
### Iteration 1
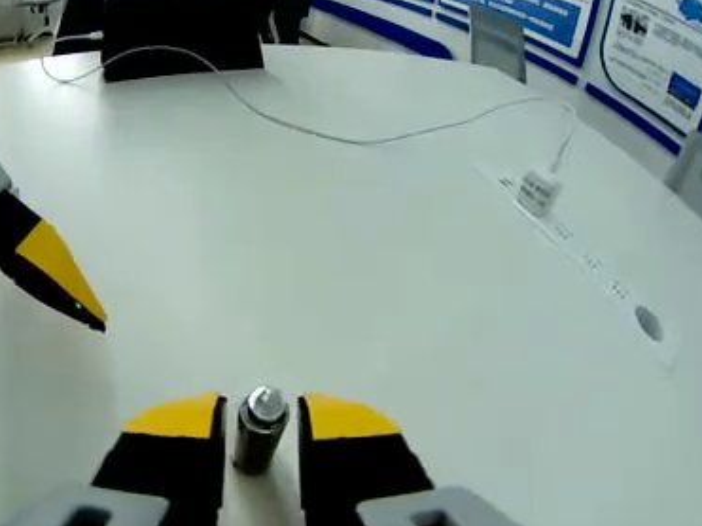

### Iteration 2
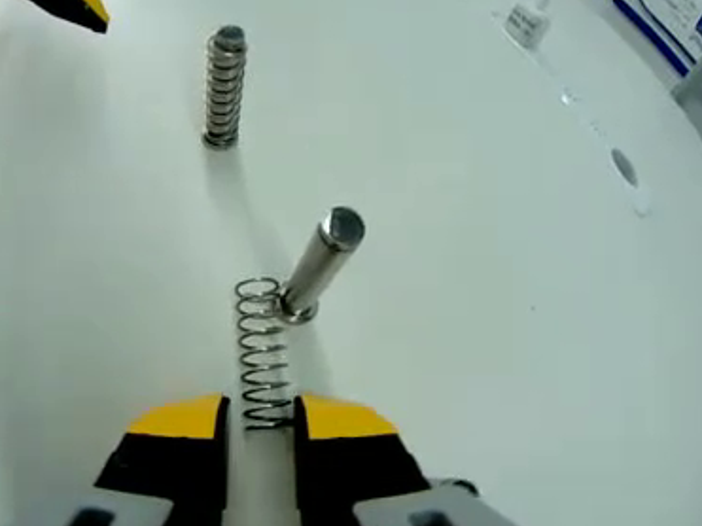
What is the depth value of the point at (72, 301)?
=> Roughly 11.5 centimetres.
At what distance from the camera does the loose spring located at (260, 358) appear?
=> Roughly 13.2 centimetres.
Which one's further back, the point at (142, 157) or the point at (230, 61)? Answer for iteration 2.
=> The point at (142, 157).
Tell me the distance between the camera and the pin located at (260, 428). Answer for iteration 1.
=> Roughly 11.0 centimetres.
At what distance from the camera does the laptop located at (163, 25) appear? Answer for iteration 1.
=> Roughly 38.1 centimetres.
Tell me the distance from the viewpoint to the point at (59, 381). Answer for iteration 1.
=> Roughly 14.0 centimetres.
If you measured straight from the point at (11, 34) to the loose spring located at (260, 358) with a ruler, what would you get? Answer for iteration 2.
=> Roughly 25.4 centimetres.
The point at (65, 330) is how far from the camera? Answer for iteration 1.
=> Roughly 16.0 centimetres.
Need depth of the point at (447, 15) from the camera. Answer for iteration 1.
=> Roughly 227.7 centimetres.
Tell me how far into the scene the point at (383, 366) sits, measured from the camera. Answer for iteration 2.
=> Roughly 14.6 centimetres.
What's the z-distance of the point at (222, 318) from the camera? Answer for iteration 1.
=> Roughly 19.7 centimetres.
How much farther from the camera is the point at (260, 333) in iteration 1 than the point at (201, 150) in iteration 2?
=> 3.5 centimetres.
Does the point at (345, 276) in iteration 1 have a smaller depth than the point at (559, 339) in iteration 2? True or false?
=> False.
